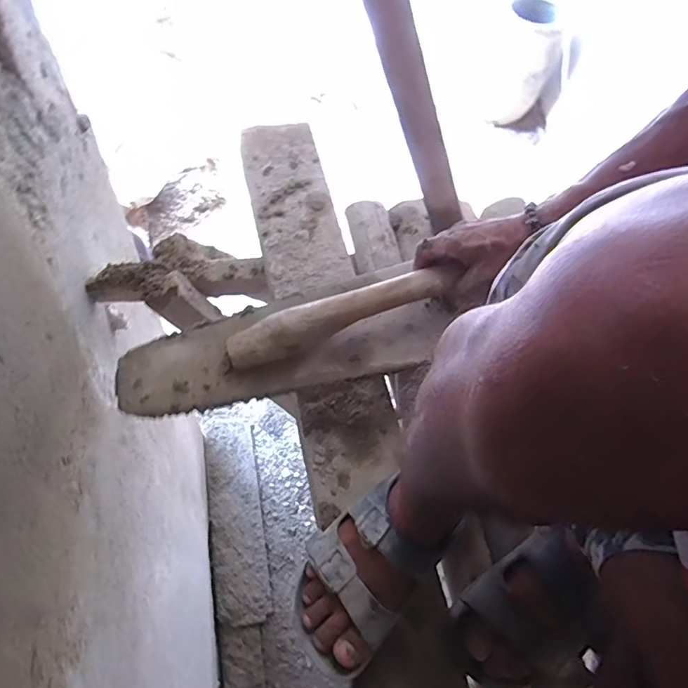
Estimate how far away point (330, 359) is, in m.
0.523
